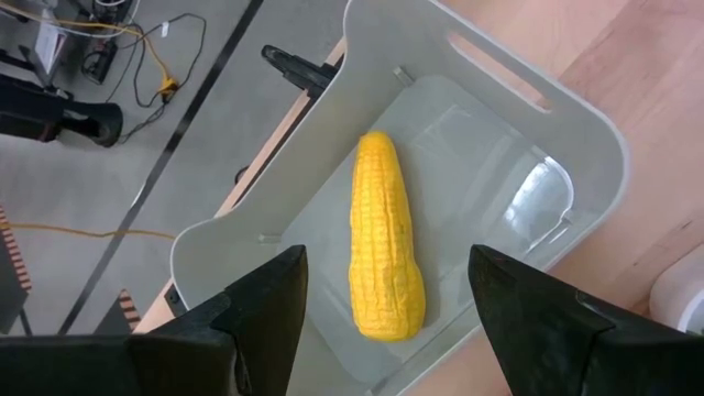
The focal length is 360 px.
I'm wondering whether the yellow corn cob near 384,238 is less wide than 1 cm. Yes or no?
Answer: no
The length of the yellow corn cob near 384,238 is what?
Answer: 12.3 cm
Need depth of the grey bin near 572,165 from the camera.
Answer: 17.1 cm
